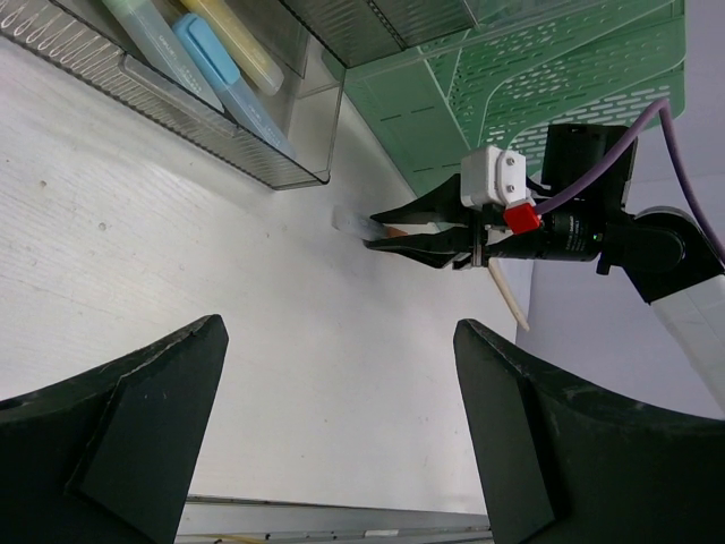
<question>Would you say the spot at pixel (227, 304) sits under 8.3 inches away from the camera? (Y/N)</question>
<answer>N.</answer>
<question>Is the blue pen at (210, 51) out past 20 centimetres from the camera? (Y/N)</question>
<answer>Y.</answer>
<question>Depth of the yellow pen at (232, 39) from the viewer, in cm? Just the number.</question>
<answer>29.3</answer>
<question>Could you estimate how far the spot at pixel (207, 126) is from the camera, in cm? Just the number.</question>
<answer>26.4</answer>
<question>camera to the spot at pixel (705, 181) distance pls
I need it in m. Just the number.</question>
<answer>0.872</answer>
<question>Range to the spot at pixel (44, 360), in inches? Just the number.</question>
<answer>8.8</answer>
